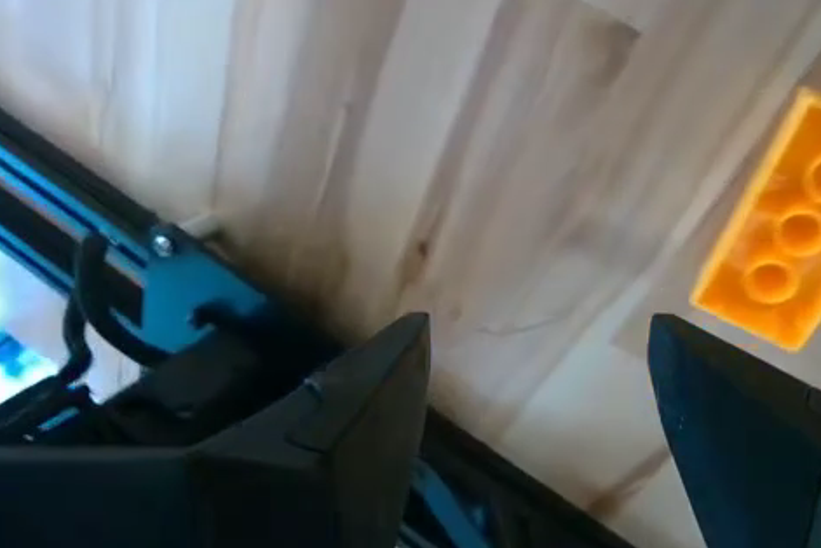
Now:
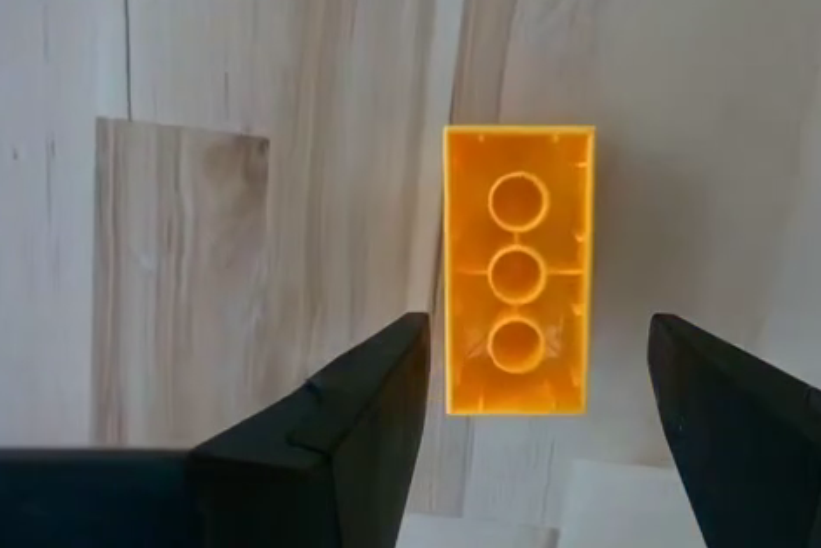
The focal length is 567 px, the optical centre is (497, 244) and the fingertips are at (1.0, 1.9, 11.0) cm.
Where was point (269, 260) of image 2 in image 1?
[599, 126]
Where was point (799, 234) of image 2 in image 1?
out of view
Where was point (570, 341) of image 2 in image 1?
[812, 296]
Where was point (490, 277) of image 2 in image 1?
[779, 225]
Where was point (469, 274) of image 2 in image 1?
[762, 217]
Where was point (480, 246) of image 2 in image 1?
[783, 199]
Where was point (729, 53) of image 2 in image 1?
out of view
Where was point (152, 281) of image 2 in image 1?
[507, 106]
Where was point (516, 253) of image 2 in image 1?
[809, 218]
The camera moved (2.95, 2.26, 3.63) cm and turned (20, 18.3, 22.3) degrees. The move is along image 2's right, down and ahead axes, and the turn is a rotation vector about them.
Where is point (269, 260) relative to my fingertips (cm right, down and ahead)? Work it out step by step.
In image 1: (599, 126)
Lens distortion: small
Corrected for the turn = (599, 126) rotated by (-20, -18.3, -22.3) degrees = (406, 329)
Shift in x = 406 − 269 = 137 px
Pixels from centre = 406 − 497 = -91 px
Depth = (focal length × move right − pixels from centre × move ahead) ÷ shift = (567 × 2.95 − (-91) × 3.63) ÷ 137 = (1672.65 − (-330.33)) ÷ 137 = 2002.98 ÷ 137 = 14.6 cm
Right of the camera = (x − centre x) × depth ÷ focal length = (269 − 497) × 14.6 ÷ 567 = -5.9 cm
Down from the camera = (y − centre y) × depth ÷ focal length = (260 − 244) × 14.6 ÷ 567 = 0.4 cm
From the fingertips = (right, down, depth) − fingertips = (-5.9, 0.4, 14.6) − (1.0, 1.9, 11.0) = (-6.9, -1.5, 3.6) cm
Between the fingers? no
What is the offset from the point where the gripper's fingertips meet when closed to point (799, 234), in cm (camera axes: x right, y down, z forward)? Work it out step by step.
In image 1: out of view, so can't triangulate
Depth by eye ≈ 14.4 cm
Right of the camera = (x − centre x) × depth ÷ focal length = (799 − 497) × 14.4 ÷ 567 = 7.7 cm
Down from the camera = (y − centre y) × depth ÷ focal length = (234 − 244) × 14.4 ÷ 567 = -0.3 cm
From the fingertips = (right, down, depth) − fingertips = (7.7, -0.3, 14.4) − (1.0, 1.9, 11.0) = (6.7, -2.2, 3.4) cm
Between the fingers? no
